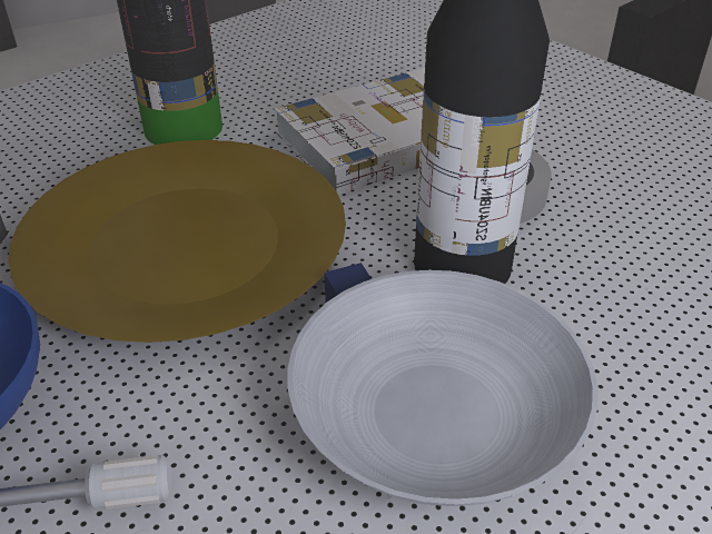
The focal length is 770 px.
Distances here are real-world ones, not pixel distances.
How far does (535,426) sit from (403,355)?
0.331ft

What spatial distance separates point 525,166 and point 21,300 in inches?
13.34

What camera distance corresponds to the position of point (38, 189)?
680 millimetres

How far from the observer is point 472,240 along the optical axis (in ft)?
1.759

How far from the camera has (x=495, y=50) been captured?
1.472ft

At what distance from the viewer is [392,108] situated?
735mm

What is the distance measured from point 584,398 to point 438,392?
3.66 inches

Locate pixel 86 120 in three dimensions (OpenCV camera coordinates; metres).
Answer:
(-0.269, -0.146, 0.773)

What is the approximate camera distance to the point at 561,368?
0.479 metres

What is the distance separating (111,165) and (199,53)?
0.412 feet

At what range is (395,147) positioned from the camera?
0.681m

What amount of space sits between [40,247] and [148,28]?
208 mm

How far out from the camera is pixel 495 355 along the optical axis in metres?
0.511

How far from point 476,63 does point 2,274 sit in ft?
1.277

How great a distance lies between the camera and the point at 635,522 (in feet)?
1.402

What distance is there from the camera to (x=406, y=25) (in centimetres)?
95.3

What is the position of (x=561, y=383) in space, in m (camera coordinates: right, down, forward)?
(0.127, 0.072, 0.474)

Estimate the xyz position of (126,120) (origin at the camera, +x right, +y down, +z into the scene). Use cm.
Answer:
(-22.9, -14.6, 77.2)
